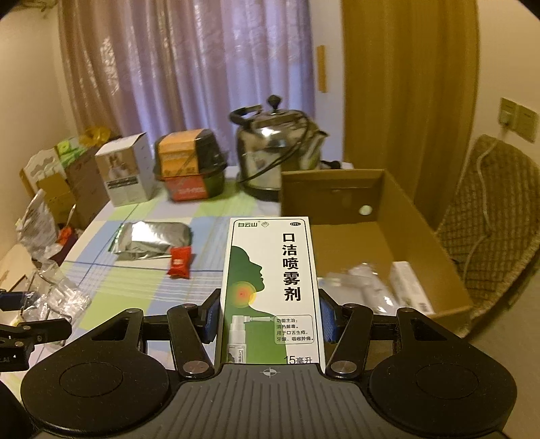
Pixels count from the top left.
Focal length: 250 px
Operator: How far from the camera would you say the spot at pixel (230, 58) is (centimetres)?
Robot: That's 124.0 centimetres.
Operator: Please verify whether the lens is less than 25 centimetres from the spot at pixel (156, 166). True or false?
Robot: False
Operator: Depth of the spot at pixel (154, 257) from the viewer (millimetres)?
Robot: Estimated at 500 millimetres.
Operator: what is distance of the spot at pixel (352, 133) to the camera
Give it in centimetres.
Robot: Around 71.5 centimetres.
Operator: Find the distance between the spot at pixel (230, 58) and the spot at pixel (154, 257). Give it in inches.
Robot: Looks like 52.5 inches.
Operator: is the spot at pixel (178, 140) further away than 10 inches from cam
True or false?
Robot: True
